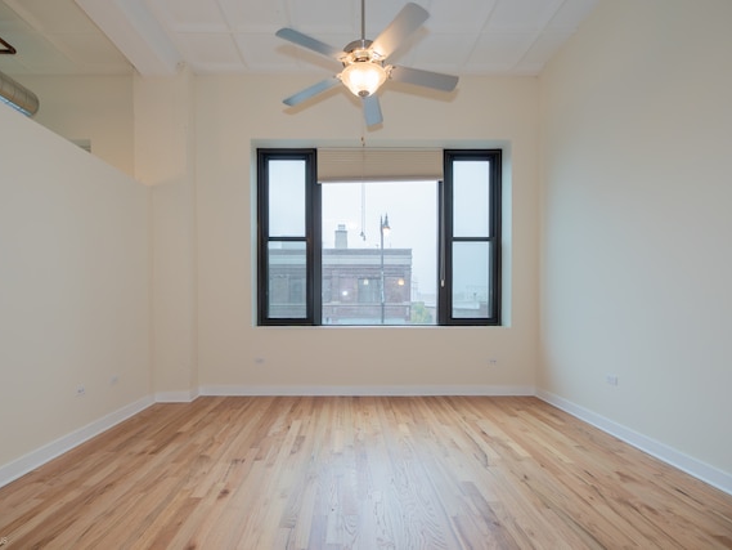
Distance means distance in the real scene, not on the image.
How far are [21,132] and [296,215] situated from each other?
2442 millimetres

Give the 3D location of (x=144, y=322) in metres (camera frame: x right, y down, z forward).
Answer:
(-2.32, 0.50, 3.38)

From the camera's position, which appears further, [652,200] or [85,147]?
[85,147]

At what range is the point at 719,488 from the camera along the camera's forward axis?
6.92 ft

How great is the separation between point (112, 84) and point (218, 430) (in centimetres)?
409

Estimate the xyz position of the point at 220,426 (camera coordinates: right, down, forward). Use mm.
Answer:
(-1295, 1345, 2895)

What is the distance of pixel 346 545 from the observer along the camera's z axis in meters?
1.57

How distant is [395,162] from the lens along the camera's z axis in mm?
4012

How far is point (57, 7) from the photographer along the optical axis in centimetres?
280

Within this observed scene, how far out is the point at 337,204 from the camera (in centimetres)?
413

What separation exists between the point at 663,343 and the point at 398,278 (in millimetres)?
2486

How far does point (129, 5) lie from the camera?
2700mm

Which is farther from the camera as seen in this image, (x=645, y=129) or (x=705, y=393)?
(x=645, y=129)

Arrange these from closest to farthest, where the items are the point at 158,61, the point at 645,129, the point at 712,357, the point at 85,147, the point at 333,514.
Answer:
the point at 333,514 < the point at 712,357 < the point at 645,129 < the point at 158,61 < the point at 85,147

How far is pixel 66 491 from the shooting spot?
1928 mm

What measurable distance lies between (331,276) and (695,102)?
3.39 meters

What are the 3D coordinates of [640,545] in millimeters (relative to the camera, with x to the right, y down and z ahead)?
(1295, 1281, 1635)

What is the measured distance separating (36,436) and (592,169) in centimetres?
488

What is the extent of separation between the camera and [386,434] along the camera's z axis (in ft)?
9.13

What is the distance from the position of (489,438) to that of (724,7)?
10.6 feet

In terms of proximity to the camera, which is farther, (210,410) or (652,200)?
(210,410)

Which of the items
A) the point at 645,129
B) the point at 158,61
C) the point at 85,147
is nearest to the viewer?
the point at 645,129

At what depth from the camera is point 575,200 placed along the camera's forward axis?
335 centimetres
